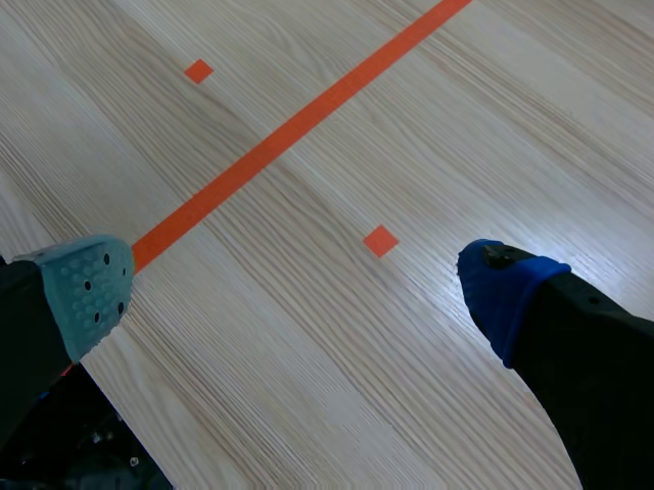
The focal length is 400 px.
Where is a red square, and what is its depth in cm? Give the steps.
Pixel: (380, 240)
Edge pixels: (371, 250), (389, 232)
Apparent size = √((389 - 371)² + (250 - 232)²) = 25 px
Real size ≈ 1.9 cm
Depth = focal length × real size / apparent size = 400 × 1.9 / 25 = 30.4 cm
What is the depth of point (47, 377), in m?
0.086
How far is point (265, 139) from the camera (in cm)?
32.4
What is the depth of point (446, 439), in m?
0.254
